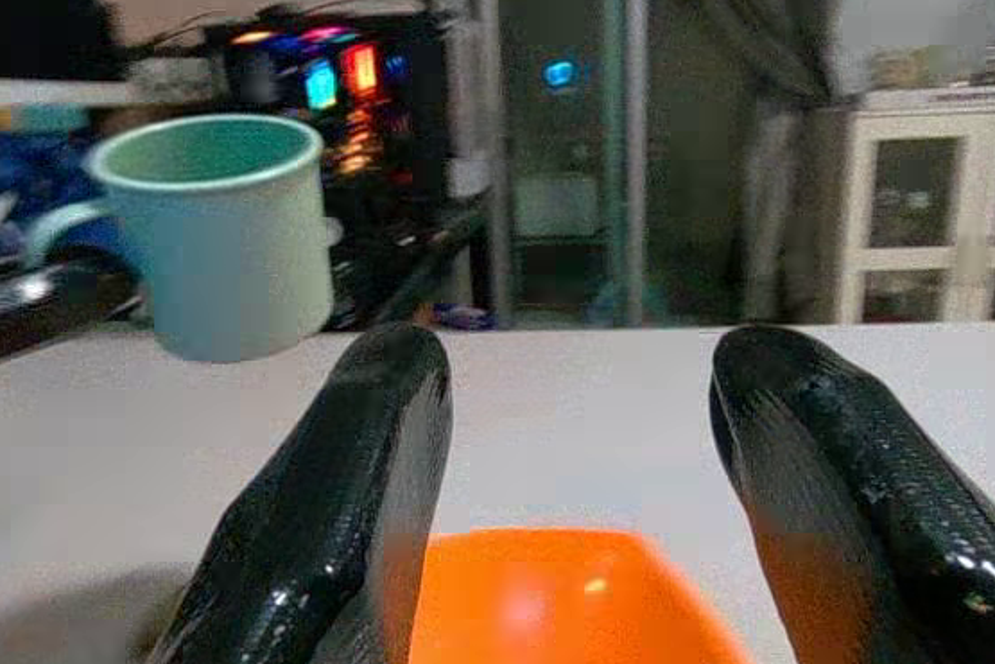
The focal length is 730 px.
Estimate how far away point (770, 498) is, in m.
0.084
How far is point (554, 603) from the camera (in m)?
0.291
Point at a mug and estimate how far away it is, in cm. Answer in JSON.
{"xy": [214, 203], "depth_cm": 24.9}
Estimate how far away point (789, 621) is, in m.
0.082
